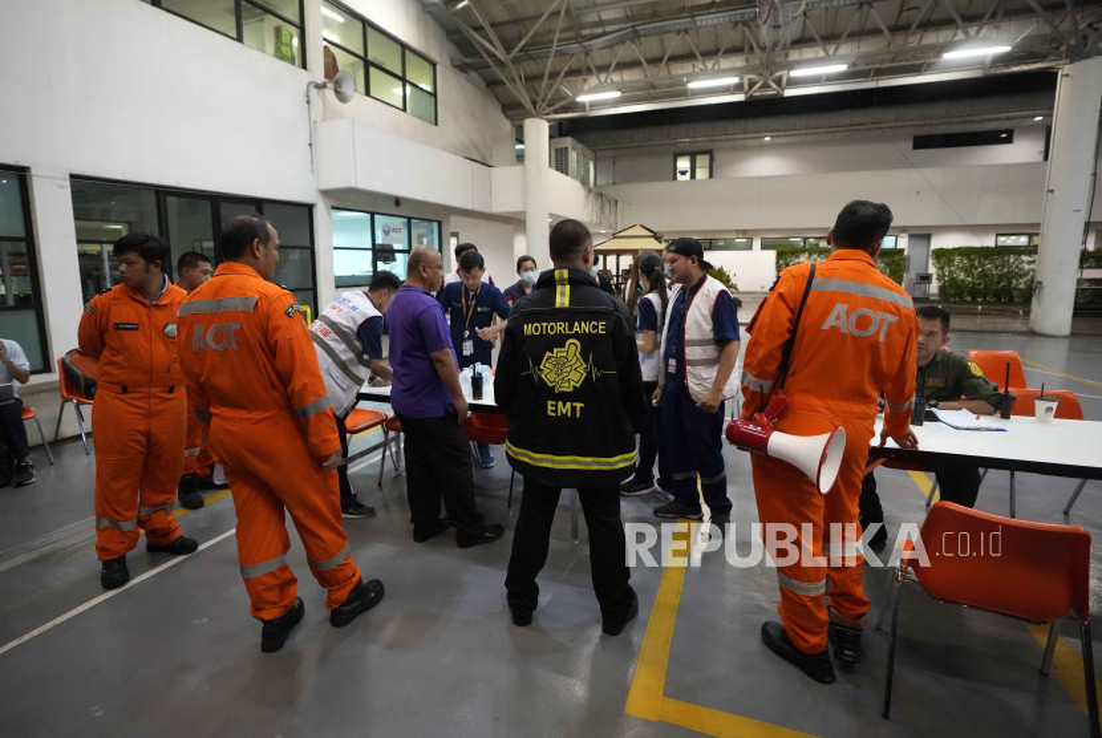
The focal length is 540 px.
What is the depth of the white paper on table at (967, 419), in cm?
297.9
